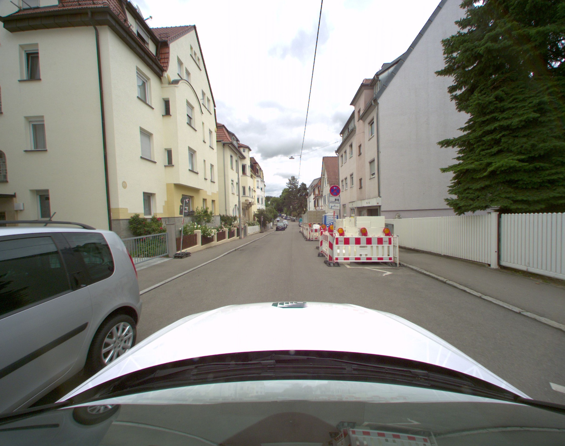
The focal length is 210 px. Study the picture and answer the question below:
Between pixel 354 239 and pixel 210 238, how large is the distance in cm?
1003

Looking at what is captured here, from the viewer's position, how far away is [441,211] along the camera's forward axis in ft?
45.3

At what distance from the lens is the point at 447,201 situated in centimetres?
721

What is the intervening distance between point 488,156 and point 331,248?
5.77 metres

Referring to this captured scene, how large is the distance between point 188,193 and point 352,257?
1284 centimetres

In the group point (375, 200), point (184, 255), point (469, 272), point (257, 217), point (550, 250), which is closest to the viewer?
point (550, 250)

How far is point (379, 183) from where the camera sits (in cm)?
1418

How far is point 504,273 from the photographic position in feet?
18.8

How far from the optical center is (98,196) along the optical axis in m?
9.94

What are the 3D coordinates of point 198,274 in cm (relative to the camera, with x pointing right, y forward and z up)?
(-287, 692, -172)

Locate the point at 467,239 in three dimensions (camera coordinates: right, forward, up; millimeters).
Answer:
(6205, 7254, -597)

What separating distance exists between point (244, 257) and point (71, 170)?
9066 millimetres

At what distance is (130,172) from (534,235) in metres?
15.4

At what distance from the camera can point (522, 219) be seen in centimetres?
558

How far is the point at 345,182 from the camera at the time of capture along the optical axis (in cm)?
2299

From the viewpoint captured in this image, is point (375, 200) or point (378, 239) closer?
point (378, 239)

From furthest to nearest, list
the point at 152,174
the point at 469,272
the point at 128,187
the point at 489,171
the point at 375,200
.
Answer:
1. the point at 375,200
2. the point at 152,174
3. the point at 128,187
4. the point at 489,171
5. the point at 469,272

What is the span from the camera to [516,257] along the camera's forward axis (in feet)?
19.0

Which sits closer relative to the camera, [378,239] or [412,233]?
[378,239]

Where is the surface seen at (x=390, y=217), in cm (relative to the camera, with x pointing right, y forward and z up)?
(685, 1395, 30)

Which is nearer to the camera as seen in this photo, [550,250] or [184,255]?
[550,250]

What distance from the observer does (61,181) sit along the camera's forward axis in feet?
32.7

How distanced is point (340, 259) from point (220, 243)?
11.1 meters
